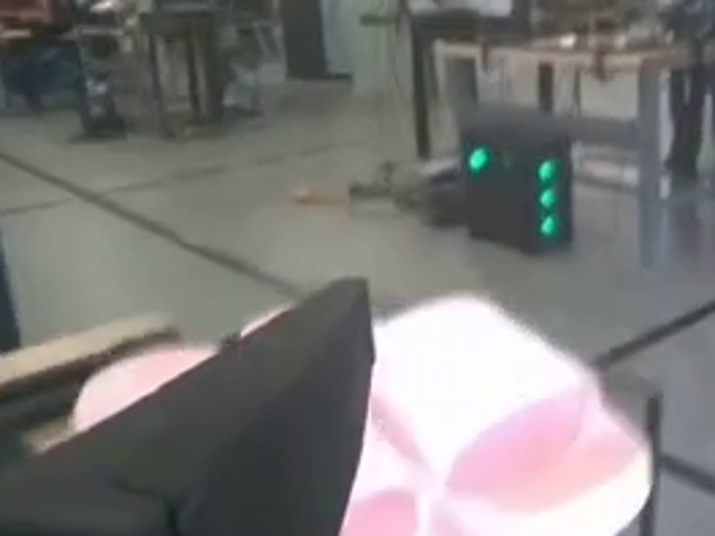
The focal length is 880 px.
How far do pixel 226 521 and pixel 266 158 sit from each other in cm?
581.2

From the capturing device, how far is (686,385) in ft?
8.456

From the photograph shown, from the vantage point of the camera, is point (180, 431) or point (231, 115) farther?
point (231, 115)

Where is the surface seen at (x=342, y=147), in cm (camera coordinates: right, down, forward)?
(-7.8, -79.3, 584.4)

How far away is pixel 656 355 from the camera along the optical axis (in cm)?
278.4

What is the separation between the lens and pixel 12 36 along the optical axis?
576.1 centimetres

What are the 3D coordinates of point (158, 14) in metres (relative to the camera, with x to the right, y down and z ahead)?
(-1.211, -1.582, 5.665)

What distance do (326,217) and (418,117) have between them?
0.986 metres

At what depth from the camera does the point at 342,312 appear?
0.325ft

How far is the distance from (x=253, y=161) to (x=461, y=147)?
1995 mm

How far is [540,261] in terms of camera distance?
12.532 ft

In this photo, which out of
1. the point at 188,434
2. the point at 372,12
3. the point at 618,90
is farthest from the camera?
the point at 372,12

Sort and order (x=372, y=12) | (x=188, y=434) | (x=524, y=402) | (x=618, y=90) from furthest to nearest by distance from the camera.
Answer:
(x=372, y=12)
(x=618, y=90)
(x=524, y=402)
(x=188, y=434)

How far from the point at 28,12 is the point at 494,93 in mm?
3008

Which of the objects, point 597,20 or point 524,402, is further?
point 597,20

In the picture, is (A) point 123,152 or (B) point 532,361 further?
(A) point 123,152

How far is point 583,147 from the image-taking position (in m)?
3.861

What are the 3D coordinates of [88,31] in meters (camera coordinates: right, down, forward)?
(-1.641, -1.483, 5.742)

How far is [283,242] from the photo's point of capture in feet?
14.428

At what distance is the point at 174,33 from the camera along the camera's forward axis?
5677mm

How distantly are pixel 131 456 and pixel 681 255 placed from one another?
151.59 inches

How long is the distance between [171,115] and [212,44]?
52.6cm

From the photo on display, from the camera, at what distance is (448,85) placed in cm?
469.7
